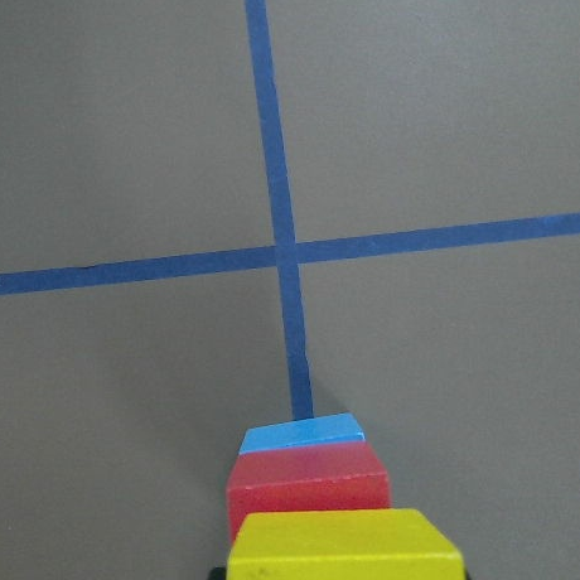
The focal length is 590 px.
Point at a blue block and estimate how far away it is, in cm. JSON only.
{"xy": [339, 428], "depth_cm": 24.3}
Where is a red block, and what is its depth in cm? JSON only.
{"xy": [330, 475], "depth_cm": 18.6}
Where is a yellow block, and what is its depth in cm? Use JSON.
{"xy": [385, 542], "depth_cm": 14.0}
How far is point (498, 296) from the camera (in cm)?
27.6
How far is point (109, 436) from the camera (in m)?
0.274
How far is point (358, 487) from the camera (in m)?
0.184
